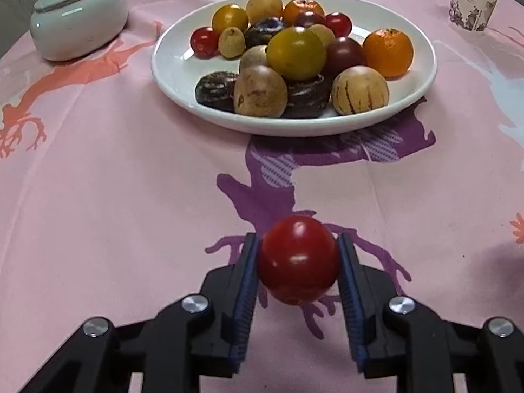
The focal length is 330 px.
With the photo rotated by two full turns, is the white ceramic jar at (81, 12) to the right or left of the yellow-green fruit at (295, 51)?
left
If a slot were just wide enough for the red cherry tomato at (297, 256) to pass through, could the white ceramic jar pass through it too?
no
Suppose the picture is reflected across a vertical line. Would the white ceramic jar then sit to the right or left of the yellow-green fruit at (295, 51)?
right
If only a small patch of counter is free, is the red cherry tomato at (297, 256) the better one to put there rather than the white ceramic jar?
yes
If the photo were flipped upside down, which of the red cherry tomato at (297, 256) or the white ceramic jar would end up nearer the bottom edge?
the white ceramic jar
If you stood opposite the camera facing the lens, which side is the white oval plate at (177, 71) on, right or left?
right
